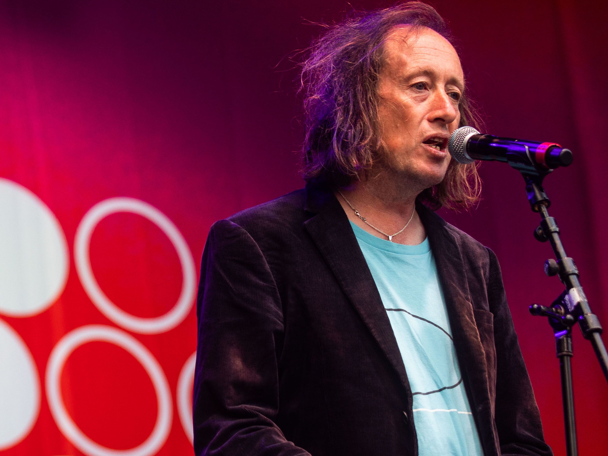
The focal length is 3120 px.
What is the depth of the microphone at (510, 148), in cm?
387.3
